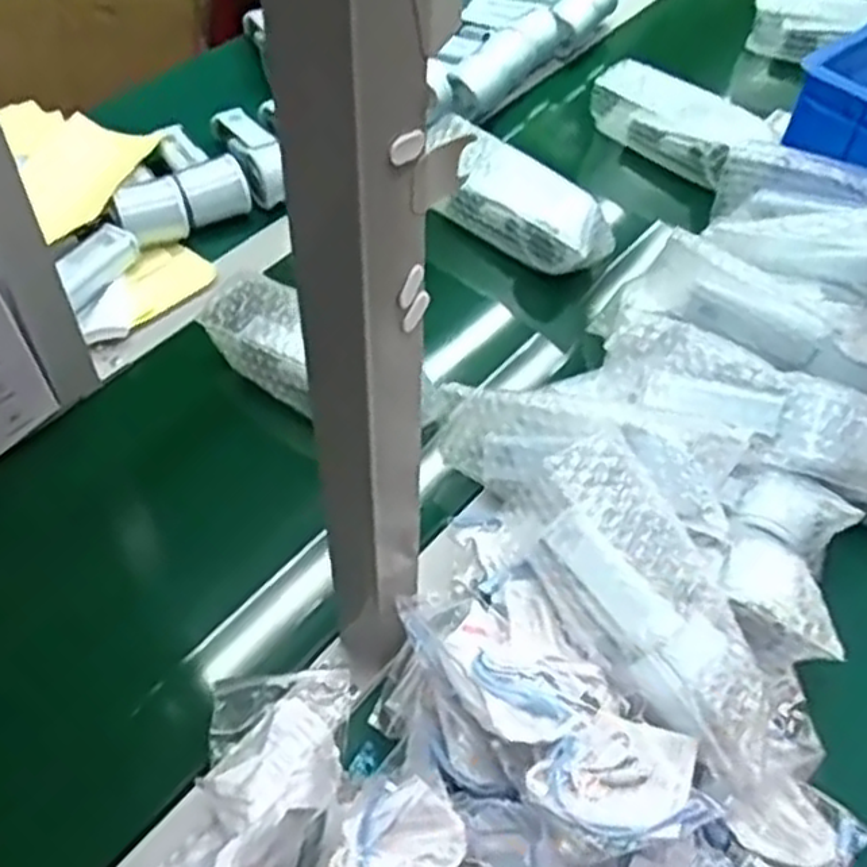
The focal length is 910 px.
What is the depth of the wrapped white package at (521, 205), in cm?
86.0
